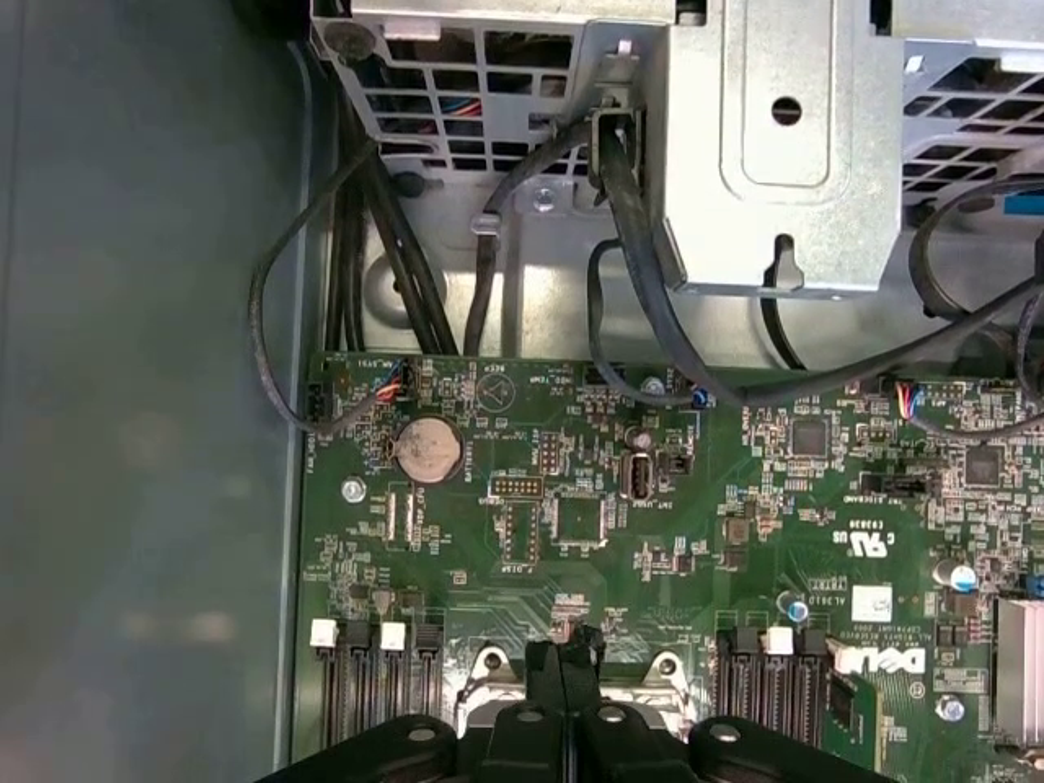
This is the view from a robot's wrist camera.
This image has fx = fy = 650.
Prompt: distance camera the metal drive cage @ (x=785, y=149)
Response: 0.129 meters or so.

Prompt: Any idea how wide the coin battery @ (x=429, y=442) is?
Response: I'd say 0.021 meters.

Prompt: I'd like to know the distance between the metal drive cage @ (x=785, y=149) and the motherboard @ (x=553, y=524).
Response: Around 0.128 meters, point to point.

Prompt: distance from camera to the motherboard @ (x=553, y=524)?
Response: Roughly 0.208 meters from the viewpoint.

